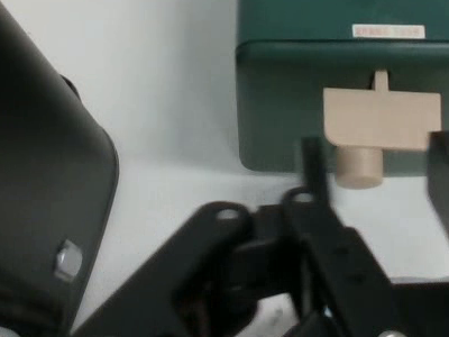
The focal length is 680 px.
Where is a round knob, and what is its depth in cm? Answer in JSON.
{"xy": [359, 164], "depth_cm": 36.0}
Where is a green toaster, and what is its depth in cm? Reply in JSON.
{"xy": [376, 14], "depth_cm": 28.6}
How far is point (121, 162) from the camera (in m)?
0.43
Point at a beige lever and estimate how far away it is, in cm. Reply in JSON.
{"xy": [381, 117], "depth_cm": 28.5}
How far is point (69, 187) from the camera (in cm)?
34.5
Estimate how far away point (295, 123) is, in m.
0.34
